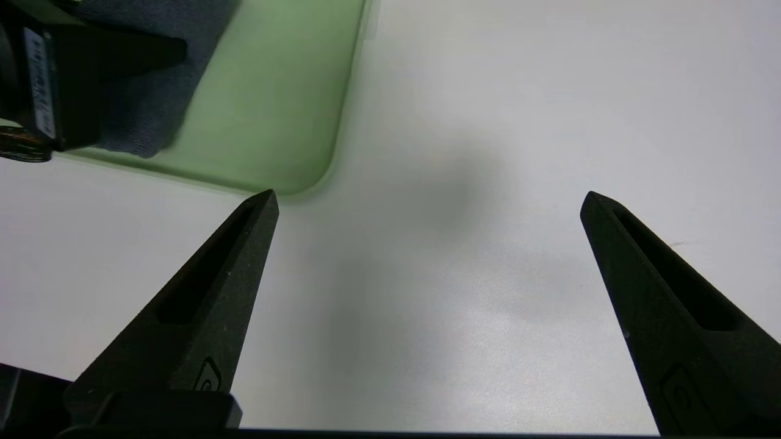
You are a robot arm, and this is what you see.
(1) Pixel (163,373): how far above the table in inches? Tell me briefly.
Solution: Its height is 7.1 inches.
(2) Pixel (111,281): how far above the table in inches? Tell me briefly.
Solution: Its height is 0.0 inches.
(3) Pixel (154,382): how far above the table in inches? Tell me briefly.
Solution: It's 7.1 inches up.
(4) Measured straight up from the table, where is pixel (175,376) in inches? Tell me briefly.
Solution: Its height is 7.1 inches.
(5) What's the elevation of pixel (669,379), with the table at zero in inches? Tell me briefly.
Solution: Its height is 6.1 inches.
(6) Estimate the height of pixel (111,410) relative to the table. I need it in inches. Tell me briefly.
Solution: It's 7.4 inches up.
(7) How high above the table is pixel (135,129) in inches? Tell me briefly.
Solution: It's 0.7 inches up.
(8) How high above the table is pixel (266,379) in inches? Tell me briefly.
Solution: It's 0.0 inches up.
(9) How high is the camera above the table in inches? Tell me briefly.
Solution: It's 9.4 inches up.
